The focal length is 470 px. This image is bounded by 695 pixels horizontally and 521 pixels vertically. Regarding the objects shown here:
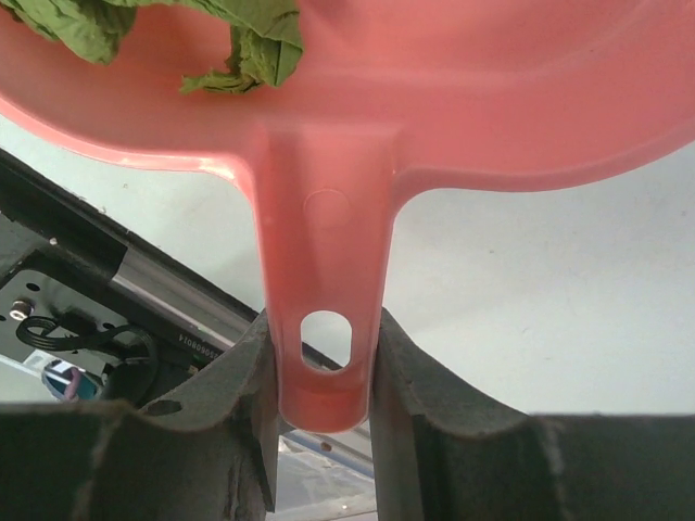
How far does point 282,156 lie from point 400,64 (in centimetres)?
3.9

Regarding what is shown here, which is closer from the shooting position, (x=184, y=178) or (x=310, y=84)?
(x=310, y=84)

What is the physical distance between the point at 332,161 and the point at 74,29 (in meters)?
0.051

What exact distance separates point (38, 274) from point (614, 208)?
259mm

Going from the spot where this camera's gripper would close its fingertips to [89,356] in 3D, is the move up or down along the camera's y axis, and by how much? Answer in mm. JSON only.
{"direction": "down", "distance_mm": 40}

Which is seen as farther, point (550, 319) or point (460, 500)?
point (550, 319)

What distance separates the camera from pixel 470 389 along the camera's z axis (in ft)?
0.283

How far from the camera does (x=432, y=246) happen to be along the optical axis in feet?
0.685

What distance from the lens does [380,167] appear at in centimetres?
9.2

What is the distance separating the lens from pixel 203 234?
0.675 feet

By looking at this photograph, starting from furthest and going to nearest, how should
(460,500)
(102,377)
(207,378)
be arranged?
(102,377), (207,378), (460,500)

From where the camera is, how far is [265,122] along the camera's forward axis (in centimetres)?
9.0

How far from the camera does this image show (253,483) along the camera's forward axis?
74 mm

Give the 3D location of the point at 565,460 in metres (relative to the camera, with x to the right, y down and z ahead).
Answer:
(0.015, 0.014, 0.033)

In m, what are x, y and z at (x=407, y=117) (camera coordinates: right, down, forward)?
(0.012, -0.029, 0.097)

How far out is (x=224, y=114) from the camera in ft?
0.300

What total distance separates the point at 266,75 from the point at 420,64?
0.039 m

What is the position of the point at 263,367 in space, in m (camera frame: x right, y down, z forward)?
(-0.017, 0.022, 0.095)

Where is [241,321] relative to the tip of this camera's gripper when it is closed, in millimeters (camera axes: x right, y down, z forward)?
(-55, 18, 119)

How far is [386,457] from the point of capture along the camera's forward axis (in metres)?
0.092

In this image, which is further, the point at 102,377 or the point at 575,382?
the point at 575,382

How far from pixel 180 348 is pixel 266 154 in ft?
0.653

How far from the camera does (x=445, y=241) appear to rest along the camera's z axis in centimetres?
20.6

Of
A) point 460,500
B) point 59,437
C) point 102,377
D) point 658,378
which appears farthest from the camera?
point 658,378

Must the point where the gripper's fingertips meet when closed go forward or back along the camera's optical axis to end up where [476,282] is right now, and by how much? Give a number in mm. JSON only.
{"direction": "forward", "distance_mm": 77}

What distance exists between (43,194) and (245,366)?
0.528 ft

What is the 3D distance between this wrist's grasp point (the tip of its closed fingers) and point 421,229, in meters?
0.071
